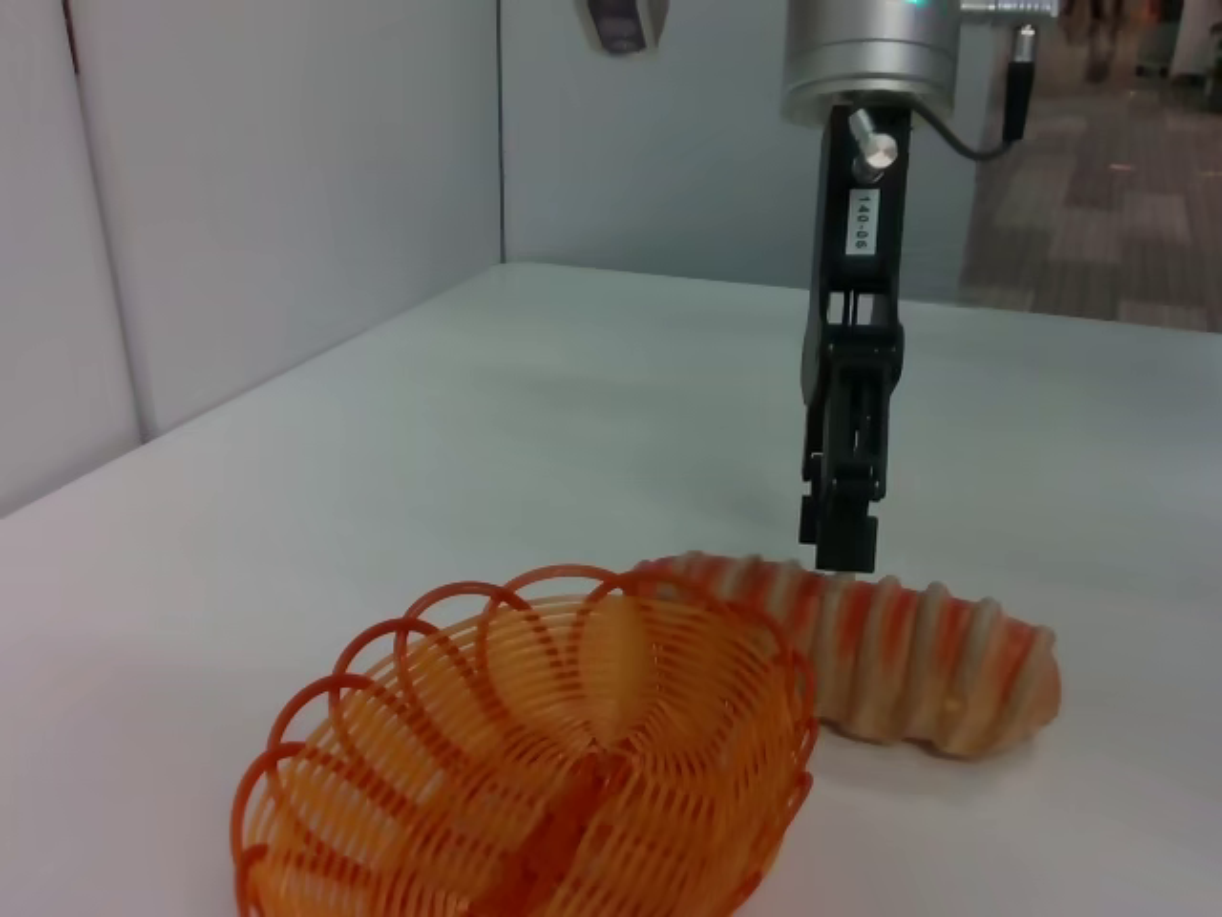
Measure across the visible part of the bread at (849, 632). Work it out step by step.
True size ≈ 4.9 cm
Edges: (831, 726), (860, 580)
Size in pixels = √((860 - 831)² + (726 - 580)²) = 149 px
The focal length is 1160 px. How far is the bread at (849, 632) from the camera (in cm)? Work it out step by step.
Depth = focal length × true size / size in pixels = 1160 × 4.9 / 149 = 38.1 cm
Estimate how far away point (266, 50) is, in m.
0.61
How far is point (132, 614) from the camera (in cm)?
43.7
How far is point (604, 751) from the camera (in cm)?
34.8
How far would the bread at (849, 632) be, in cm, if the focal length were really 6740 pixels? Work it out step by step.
Depth = focal length × true size / size in pixels = 6740 × 4.9 / 149 = 221.7 cm
